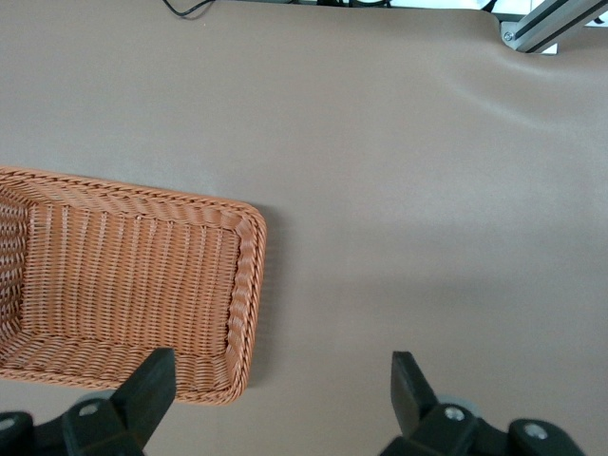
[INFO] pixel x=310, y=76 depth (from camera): 49.3 centimeters
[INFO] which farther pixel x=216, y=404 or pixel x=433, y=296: Pixel x=433, y=296
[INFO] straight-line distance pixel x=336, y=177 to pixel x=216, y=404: 32.4 centimeters
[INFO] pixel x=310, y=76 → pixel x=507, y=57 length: 27.6 centimeters
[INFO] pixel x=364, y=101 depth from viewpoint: 49.8 centimeters
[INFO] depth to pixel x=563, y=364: 52.6 centimeters
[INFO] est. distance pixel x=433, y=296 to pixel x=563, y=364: 21.8 centimeters
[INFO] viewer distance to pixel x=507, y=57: 50.5 centimeters
